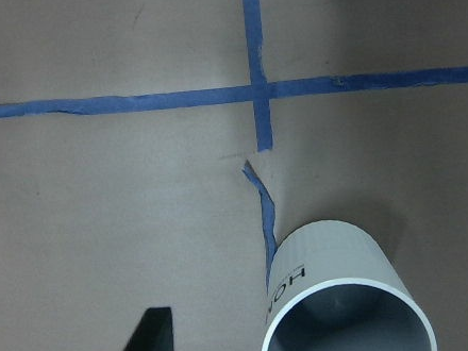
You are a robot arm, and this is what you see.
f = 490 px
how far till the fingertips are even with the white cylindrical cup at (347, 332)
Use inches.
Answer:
5.6 in more.
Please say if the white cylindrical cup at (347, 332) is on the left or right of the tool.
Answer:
Pretty sure it's right.
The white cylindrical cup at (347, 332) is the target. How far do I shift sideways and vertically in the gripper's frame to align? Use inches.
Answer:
It's 1.1 in right and 3.1 in down in the gripper's frame.
